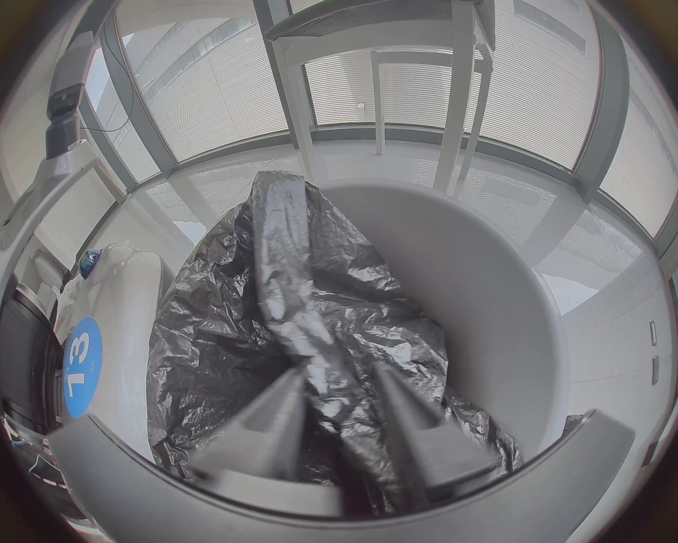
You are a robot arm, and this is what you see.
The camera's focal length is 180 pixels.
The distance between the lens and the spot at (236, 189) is 67 cm.
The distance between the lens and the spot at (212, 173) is 86 cm.
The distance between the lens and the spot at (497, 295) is 9 cm.
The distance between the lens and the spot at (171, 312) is 8 cm.
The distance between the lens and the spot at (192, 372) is 8 cm.
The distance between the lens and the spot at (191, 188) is 81 cm.
